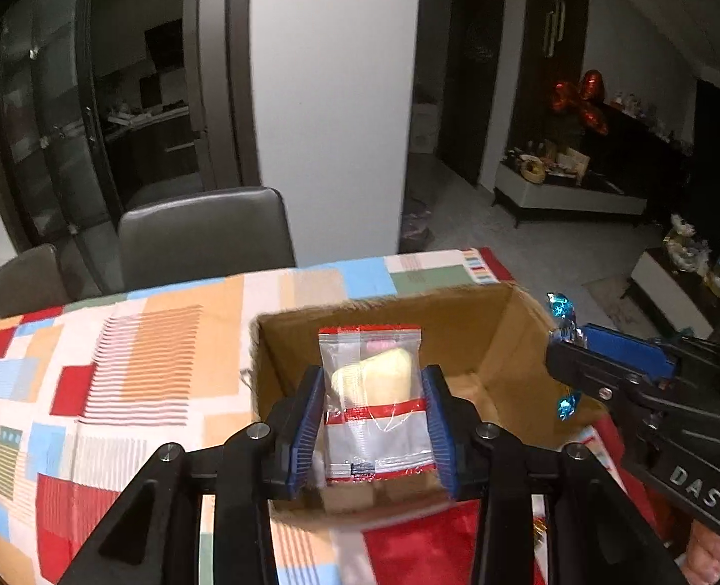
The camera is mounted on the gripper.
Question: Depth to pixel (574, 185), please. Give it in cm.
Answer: 189.5

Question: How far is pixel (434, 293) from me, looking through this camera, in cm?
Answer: 25.0

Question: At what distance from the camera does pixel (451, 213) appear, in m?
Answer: 2.206

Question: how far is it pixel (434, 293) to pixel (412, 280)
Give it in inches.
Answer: 9.9

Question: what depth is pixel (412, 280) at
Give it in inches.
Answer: 19.6

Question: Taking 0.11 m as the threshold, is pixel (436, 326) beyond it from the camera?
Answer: Yep.

